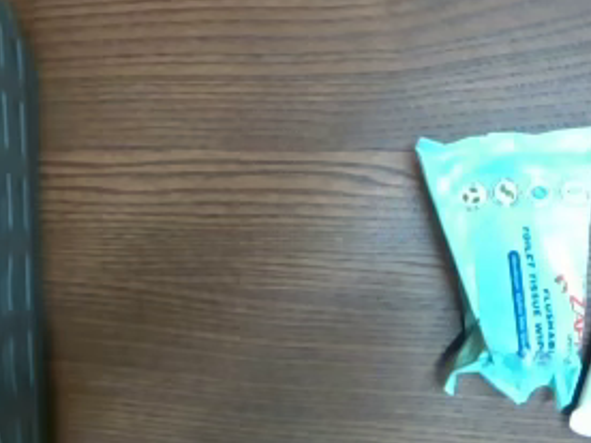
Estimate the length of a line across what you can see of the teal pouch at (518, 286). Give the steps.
True span ≈ 12.2 cm
Edges: (509, 132), (526, 399)
Apparent span = sqrt((526 - 509)^2 + (399 - 132)^2) = 268 px
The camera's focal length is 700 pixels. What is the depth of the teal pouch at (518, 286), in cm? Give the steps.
Distance from the camera = focal length * true span / apparent span = 700 * 12.2 / 268 = 31.9 cm
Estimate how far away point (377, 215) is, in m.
0.352
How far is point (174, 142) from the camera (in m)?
0.369
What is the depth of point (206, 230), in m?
0.365
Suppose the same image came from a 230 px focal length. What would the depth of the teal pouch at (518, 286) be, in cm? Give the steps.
Distance from the camera = focal length * true span / apparent span = 230 * 12.2 / 268 = 10.5 cm
